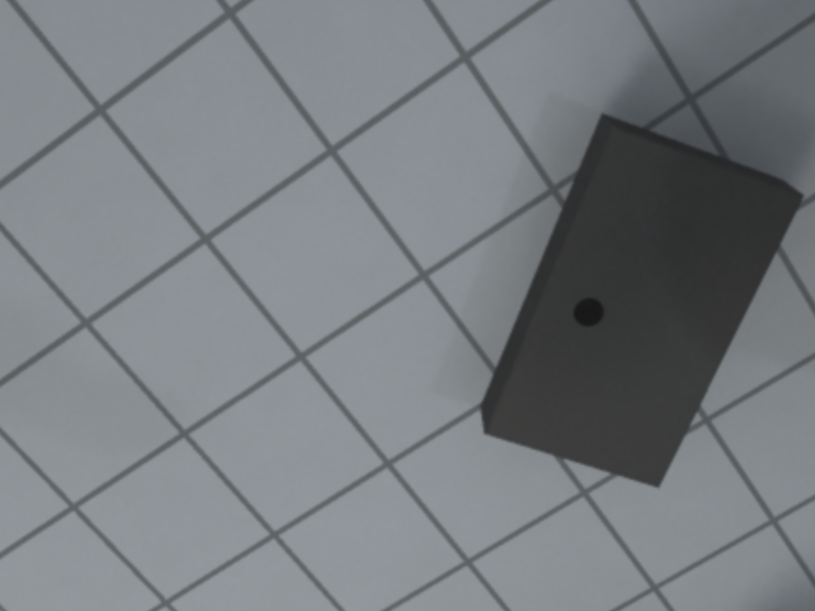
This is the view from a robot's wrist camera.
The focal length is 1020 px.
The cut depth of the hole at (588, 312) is 8 millimetres.
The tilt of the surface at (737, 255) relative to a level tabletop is 0 degrees.
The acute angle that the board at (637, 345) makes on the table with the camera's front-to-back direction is 19 degrees.
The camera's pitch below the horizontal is 69 degrees.
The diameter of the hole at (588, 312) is 6 millimetres.
